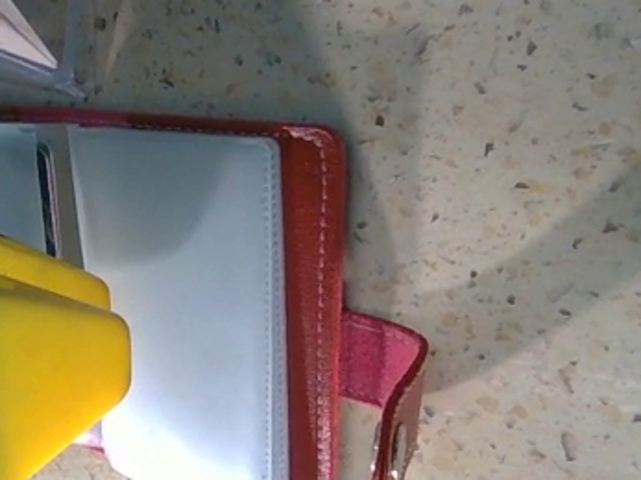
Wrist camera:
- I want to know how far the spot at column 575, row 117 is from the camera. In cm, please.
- It's roughly 13.2cm from the lens.
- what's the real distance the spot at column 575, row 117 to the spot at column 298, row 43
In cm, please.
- That's roughly 5.6cm.
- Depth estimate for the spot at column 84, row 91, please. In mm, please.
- The depth is 181mm.
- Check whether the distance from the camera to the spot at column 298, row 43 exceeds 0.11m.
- Yes.
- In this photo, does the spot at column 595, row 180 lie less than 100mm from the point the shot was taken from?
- No.
